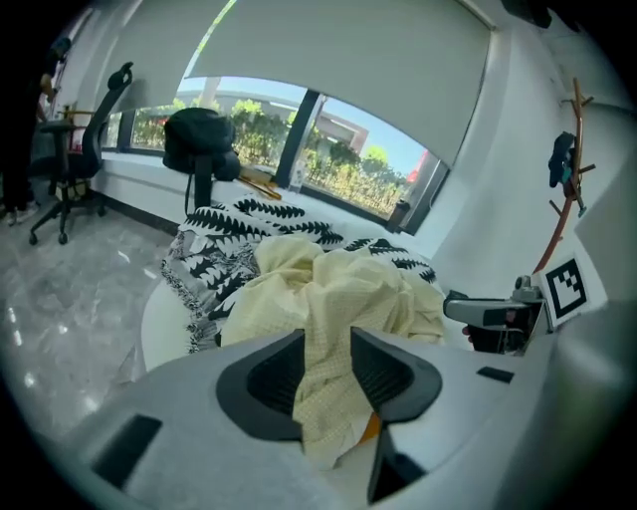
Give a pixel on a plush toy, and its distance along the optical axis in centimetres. I don't see a plush toy.
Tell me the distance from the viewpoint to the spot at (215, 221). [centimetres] The depth is 28.4 centimeters.
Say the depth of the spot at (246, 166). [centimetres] 66.5 centimeters or so.
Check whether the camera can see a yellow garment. Yes
